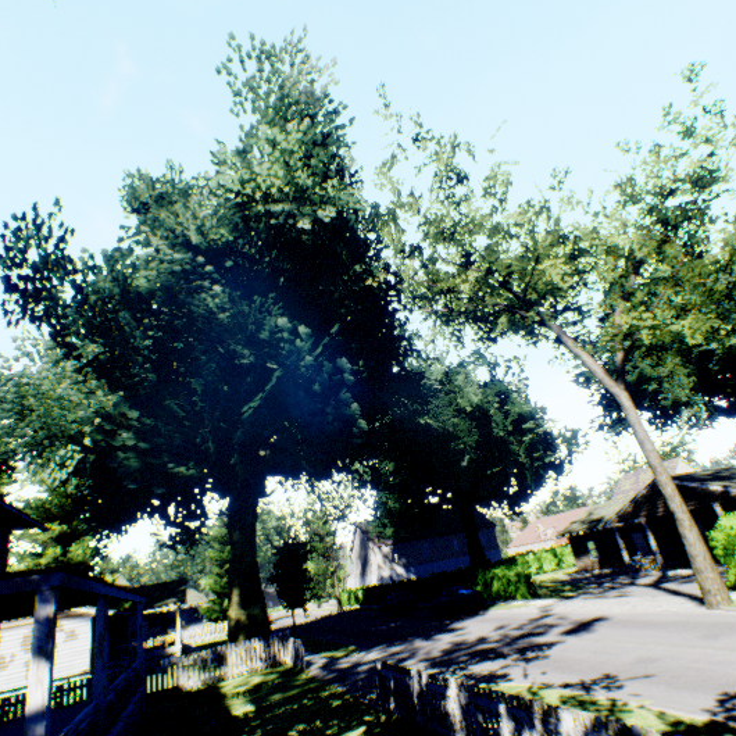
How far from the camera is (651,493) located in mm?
28771

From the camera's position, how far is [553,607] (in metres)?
23.4

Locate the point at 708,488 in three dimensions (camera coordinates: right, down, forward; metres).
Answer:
(19.86, 7.03, 25.11)

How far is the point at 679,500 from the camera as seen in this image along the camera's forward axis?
56.6ft

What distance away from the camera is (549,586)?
34.5m

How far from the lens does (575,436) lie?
55.3 meters

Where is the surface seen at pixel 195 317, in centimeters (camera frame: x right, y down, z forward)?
(-711, -204, 1860)

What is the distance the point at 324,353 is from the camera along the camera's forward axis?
76.7ft

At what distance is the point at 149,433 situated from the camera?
76.7 ft

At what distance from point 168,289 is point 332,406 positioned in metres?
8.57

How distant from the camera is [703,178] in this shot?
833 inches

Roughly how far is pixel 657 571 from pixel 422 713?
2649 centimetres

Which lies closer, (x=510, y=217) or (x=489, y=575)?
(x=510, y=217)

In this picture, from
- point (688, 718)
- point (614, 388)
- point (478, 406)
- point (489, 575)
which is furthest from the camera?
point (478, 406)

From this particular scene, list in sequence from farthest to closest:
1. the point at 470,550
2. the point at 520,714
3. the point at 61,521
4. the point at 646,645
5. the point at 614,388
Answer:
the point at 470,550 > the point at 61,521 > the point at 614,388 > the point at 646,645 > the point at 520,714

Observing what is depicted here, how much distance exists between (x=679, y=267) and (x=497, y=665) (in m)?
18.7

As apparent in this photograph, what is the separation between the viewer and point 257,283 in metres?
20.3

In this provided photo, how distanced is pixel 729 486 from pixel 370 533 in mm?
46966

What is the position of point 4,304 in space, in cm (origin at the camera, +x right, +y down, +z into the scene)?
(-1347, -229, 1694)

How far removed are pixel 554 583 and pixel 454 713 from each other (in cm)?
3251

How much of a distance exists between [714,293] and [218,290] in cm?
2094

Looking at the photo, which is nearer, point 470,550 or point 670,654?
point 670,654

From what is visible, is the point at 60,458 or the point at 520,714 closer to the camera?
the point at 520,714
